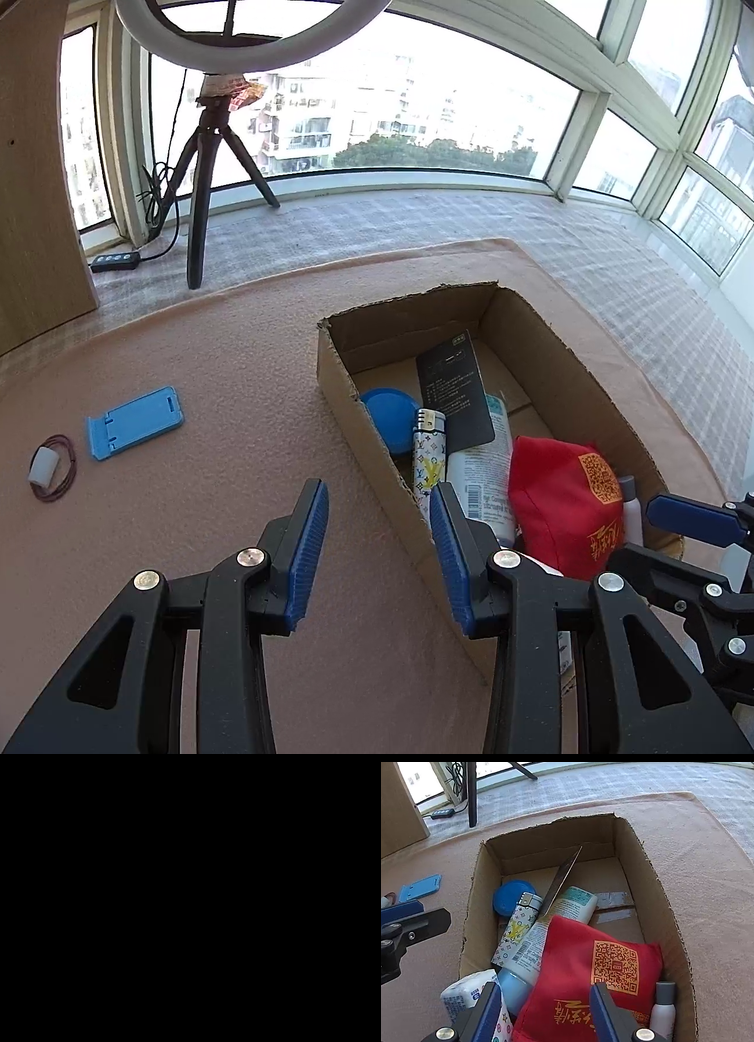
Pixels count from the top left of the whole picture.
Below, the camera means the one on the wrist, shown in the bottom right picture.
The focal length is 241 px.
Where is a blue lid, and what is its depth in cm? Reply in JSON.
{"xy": [510, 898], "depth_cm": 26.2}
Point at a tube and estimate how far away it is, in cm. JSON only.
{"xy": [539, 943], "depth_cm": 21.3}
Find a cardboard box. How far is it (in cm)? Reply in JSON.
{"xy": [660, 898], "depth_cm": 18.2}
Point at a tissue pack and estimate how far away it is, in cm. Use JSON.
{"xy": [467, 990], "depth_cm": 14.1}
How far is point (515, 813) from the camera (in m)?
0.403
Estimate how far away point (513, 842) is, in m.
0.273
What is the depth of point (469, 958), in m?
0.200
